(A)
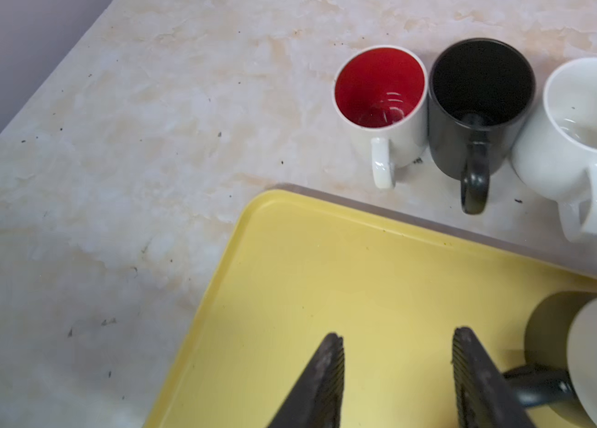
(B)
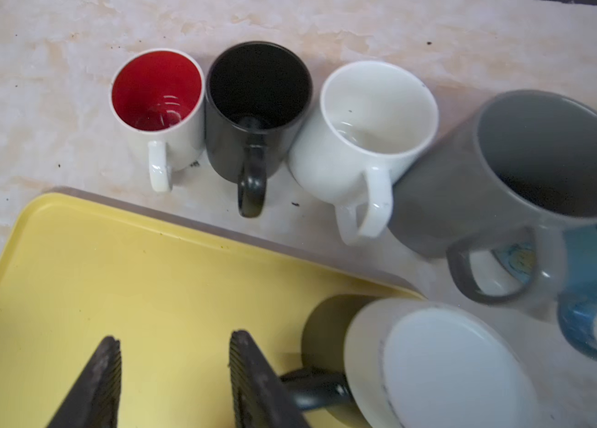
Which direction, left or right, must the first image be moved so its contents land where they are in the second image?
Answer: left
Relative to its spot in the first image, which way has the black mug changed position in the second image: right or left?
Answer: left
